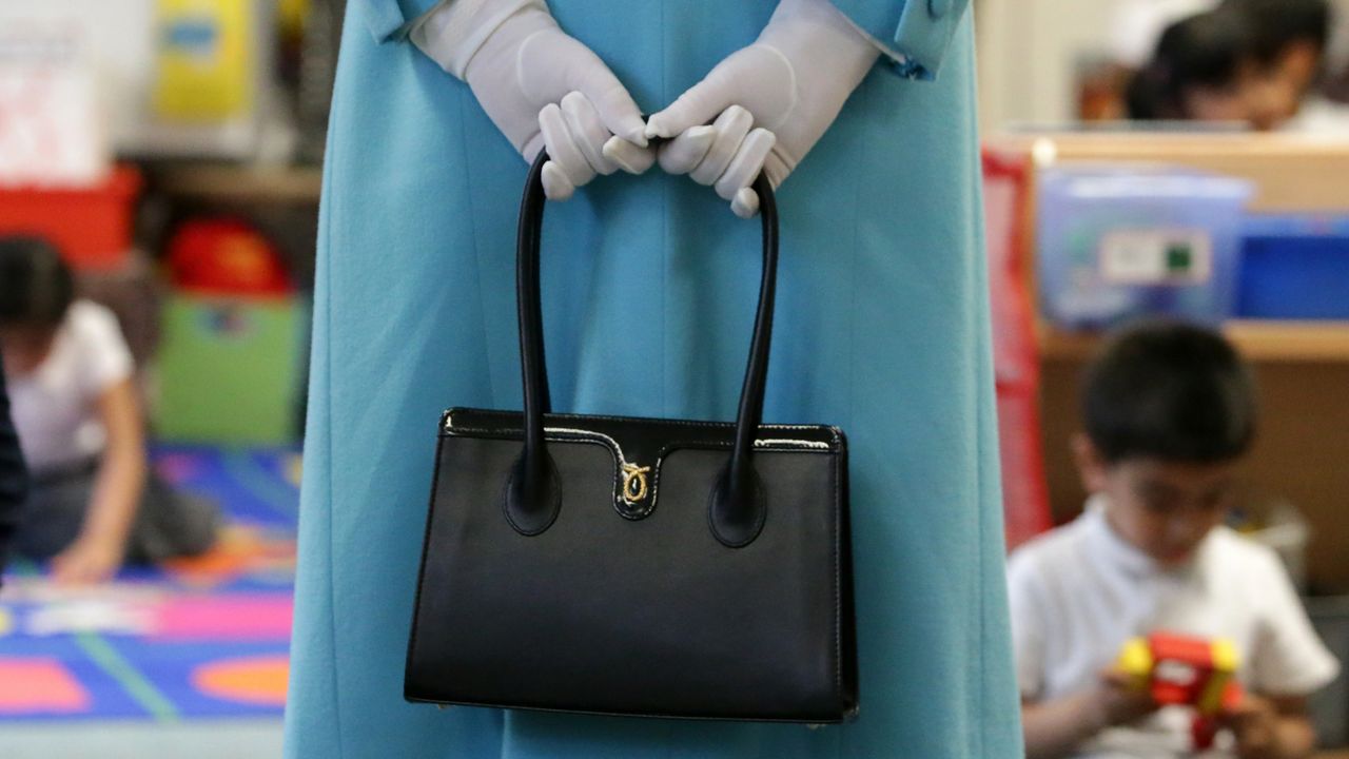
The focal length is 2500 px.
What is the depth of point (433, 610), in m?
1.435
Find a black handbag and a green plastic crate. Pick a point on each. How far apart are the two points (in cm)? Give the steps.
Black handbag: pixel (634, 550), depth ≈ 143.0 cm
Green plastic crate: pixel (230, 370), depth ≈ 424.5 cm
Gap in the image plane ≈ 74.1 cm
Depth gap = 424.5 − 143.0 = 281.5 cm
Distance = √(gap in the image plane² + depth gap²) = √(74.1² + 281.5²) = 291.1 cm
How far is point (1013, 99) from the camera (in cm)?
521.8
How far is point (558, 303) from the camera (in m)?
1.502
